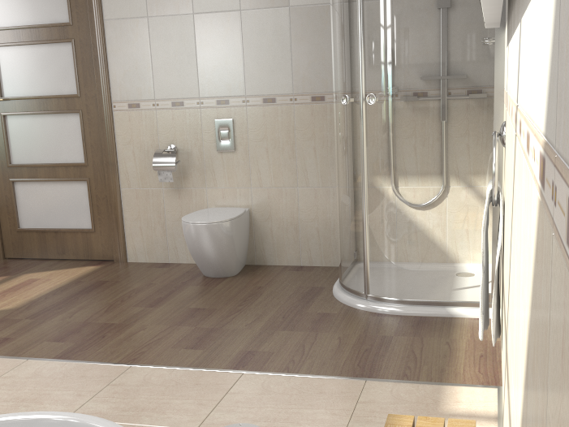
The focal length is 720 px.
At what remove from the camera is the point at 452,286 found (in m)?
3.43

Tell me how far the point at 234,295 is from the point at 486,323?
1518 millimetres

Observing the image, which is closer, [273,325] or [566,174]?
[566,174]

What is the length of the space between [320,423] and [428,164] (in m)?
1.44

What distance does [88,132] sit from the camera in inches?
189

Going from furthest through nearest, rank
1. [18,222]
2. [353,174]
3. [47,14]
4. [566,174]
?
1. [18,222]
2. [47,14]
3. [353,174]
4. [566,174]

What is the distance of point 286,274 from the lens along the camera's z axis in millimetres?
4363

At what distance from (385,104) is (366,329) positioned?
106cm

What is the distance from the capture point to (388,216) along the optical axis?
3.47 m

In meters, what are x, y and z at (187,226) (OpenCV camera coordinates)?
(-0.56, 0.07, 4.18)

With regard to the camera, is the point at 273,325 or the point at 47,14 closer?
the point at 273,325

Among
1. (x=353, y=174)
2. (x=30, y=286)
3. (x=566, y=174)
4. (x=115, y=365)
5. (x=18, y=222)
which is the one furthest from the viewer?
(x=18, y=222)

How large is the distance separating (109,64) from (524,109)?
3921 mm

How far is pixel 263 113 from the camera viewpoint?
14.6ft

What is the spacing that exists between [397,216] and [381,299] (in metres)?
0.44

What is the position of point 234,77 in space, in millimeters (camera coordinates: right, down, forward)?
(-301, -829, 4448)

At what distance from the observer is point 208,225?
4.12 m

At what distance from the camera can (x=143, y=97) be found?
4.64 meters

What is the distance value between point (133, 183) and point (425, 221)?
2.16 meters

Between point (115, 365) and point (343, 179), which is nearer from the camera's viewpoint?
point (115, 365)

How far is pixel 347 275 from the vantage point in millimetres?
3761

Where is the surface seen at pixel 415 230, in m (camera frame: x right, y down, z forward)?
(0.63, 0.08, 3.43)

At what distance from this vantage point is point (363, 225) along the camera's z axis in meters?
3.56
